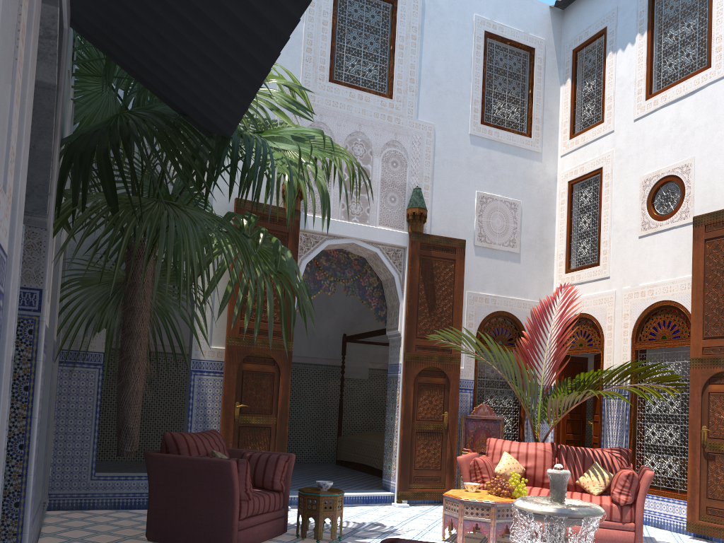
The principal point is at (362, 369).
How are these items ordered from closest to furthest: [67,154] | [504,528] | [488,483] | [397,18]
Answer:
[67,154], [504,528], [488,483], [397,18]

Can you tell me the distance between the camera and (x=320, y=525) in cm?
394

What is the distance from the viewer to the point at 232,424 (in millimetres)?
4982

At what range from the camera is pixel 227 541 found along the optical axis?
3.51 meters

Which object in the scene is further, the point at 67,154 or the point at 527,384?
the point at 527,384

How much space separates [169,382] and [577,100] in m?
5.62

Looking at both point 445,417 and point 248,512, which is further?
point 445,417

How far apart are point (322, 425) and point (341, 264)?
10.1ft

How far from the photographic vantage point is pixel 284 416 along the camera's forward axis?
5203 millimetres

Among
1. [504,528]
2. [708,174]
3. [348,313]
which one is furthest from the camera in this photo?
[348,313]

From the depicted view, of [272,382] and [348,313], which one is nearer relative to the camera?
[272,382]

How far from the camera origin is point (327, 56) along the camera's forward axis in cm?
555

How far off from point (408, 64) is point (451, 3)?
34.5 inches

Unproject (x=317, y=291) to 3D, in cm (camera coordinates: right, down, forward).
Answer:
(-41, -72, 574)

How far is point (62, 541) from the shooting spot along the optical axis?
3.64 m

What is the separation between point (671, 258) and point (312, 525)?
3701 mm

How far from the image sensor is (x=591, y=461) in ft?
15.4

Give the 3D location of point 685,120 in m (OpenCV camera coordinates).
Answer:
(2.72, -2.09, 5.20)

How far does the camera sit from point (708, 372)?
4.73 m

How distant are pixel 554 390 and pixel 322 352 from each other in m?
3.68

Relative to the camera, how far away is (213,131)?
2947 millimetres

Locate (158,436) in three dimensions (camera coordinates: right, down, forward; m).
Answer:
(-2.47, 0.81, 7.49)

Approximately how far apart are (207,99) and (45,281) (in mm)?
1047
